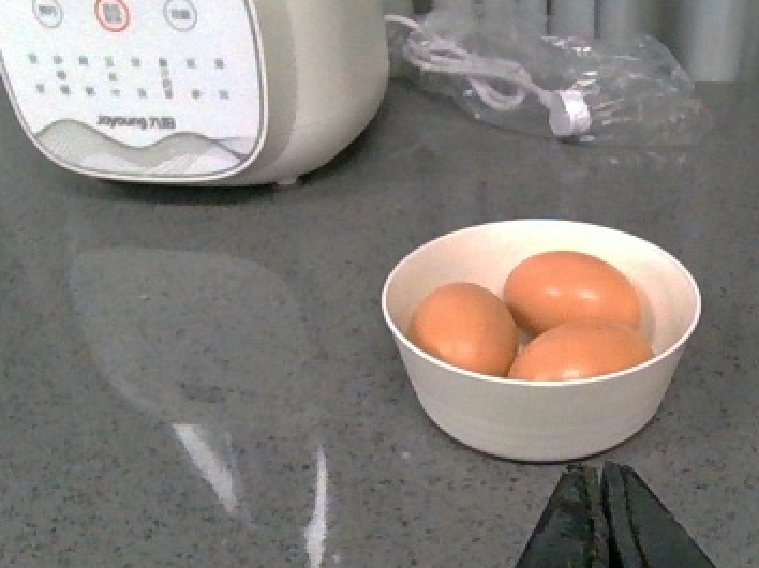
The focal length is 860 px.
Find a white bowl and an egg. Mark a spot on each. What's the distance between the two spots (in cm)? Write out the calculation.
White bowl: at (522, 421), depth ≈ 28.6 cm
Egg: at (579, 350), depth ≈ 29.4 cm
Offset in the image plane ≈ 3.1 cm
Depth offset = 29.4 − 28.6 = 0.8 cm
Distance = √(offset in the image plane² + depth offset²) = √(3.1² + 0.8²) = 3.2 cm
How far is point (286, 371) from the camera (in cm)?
36.0
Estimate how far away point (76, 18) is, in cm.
43.8
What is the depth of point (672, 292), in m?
0.338
